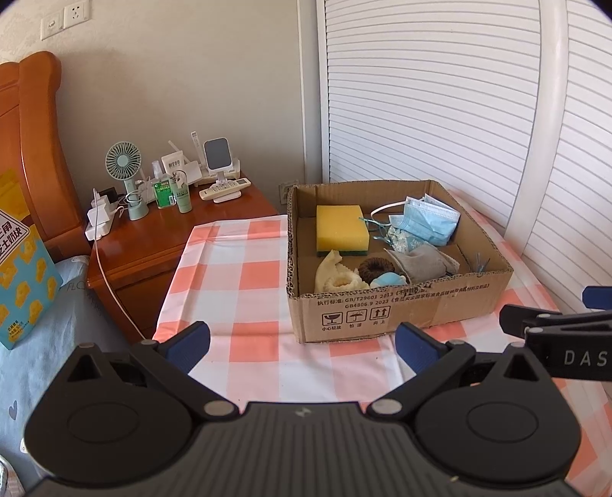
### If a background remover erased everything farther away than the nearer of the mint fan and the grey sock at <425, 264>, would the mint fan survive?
No.

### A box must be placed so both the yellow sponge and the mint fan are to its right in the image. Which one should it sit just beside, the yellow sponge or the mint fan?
The mint fan.

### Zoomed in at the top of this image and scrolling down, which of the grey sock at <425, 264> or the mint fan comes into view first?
The mint fan.

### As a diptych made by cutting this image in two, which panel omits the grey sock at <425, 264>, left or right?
Left.

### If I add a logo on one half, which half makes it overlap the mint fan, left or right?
Left.

